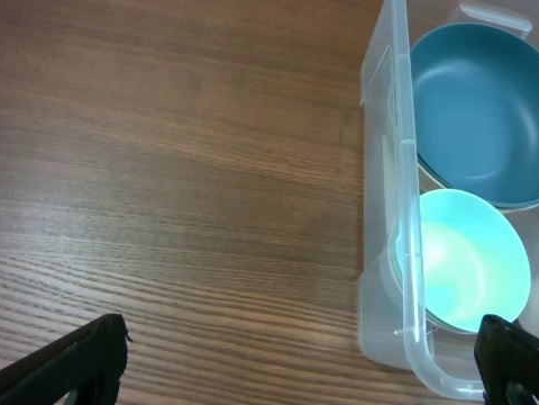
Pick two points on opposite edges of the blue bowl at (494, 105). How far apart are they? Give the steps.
Real size ≈ 19.2 cm
Edge pixels: (490, 27), (503, 207)
Apparent size = √((503 - 490)² + (207 - 27)²) = 180 px
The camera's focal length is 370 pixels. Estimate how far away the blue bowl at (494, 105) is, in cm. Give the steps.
Distance = focal length × real size / apparent size = 370 × 19.2 / 180 = 39.5 cm
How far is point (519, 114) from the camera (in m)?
0.408
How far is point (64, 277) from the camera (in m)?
0.293
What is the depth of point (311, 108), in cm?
41.3
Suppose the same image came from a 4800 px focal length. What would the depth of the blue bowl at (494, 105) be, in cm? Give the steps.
Distance = focal length × real size / apparent size = 4800 × 19.2 / 180 = 512.0 cm
